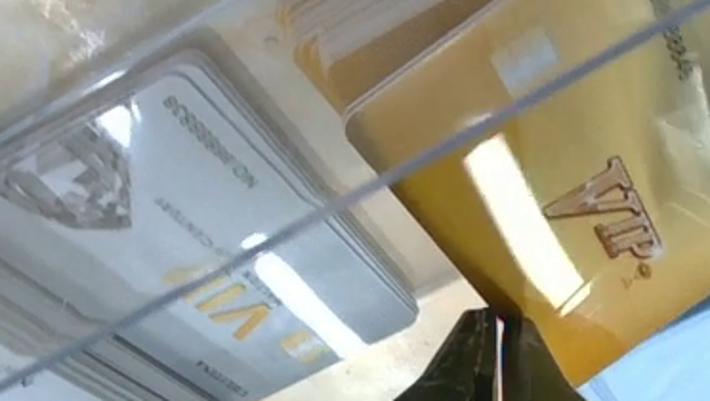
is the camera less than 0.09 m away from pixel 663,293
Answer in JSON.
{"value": false}
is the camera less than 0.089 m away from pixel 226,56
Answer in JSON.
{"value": false}
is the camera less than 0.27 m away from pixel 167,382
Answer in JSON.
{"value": true}
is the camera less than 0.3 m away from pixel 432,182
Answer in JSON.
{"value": true}
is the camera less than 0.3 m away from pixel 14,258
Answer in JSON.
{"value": true}
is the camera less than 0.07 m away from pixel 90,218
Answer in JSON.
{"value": false}
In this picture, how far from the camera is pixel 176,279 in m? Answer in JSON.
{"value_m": 0.178}
